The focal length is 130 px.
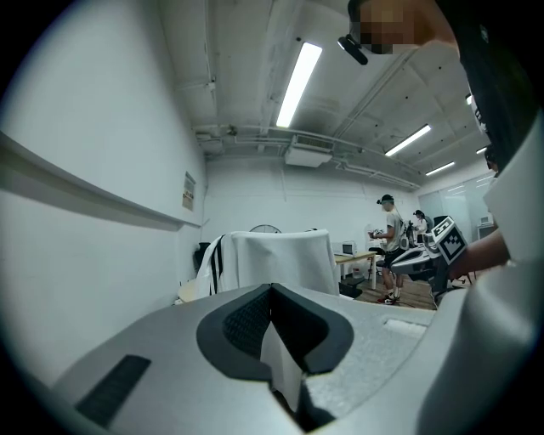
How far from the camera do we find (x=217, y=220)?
8.377 feet

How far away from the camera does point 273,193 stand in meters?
2.922

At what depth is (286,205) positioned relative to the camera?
2.948 metres

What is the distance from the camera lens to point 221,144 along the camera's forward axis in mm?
2344

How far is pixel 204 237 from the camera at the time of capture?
242.6cm

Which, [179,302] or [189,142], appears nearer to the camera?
[179,302]

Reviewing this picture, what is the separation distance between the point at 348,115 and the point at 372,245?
3385 millimetres

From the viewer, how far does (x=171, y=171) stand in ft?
4.269

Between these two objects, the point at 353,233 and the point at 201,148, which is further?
the point at 353,233

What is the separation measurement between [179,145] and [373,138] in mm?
4547

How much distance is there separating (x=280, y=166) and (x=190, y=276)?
118.03 inches

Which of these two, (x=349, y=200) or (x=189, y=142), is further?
(x=349, y=200)

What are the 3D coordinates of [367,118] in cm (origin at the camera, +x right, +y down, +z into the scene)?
(225.4, -235.6, 215.8)

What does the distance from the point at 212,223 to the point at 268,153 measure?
6.965 feet

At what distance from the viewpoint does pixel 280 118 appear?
1593 millimetres

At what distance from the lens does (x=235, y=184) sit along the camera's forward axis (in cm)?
276.4

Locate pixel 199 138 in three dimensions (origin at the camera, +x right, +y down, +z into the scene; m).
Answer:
(-1.377, -1.514, 2.009)

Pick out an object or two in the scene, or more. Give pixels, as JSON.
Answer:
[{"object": "garment", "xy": [280, 259]}]
